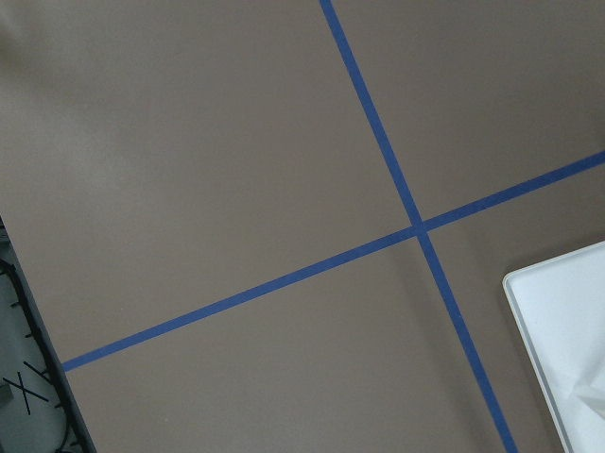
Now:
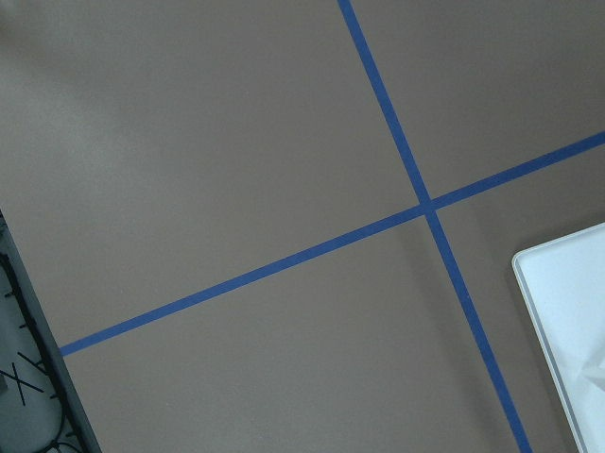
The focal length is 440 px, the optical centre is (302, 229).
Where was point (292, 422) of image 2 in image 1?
[288, 438]
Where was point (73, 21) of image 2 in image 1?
[76, 47]
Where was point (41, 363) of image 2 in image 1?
[46, 373]
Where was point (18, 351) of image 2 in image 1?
[24, 360]
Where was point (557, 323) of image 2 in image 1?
[548, 343]
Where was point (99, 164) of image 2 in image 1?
[101, 185]
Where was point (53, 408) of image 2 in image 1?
[58, 417]
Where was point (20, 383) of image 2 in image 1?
[25, 392]
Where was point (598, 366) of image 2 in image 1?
[590, 386]
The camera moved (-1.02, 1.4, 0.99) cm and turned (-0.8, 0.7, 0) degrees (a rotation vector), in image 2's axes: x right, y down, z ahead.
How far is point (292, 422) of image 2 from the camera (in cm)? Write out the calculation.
In image 1: (288, 438)
Lens distortion: small
Corrected for the turn = (288, 438) rotated by (0.8, -0.7, 0) degrees = (283, 431)
Parallax in x = 283 - 292 = -9 px, too small to triangulate
Estimated depth: about 43.0 cm
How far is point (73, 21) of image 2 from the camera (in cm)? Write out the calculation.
In image 1: (76, 47)
Lens distortion: small
Corrected for the turn = (76, 47) rotated by (0.8, -0.7, 0) degrees = (68, 39)
Parallax in y = 39 - 21 = 18 px
Pixels from centre = 39 - 229 = -190 px
Depth = (focal length * move down - pixels from centre * move ahead) / parallax = (440 * 1.4 - (-190) * 0.99) / 18 = (616 - (-188.1)) / 18 = 804.1 / 18 = 44.7 cm
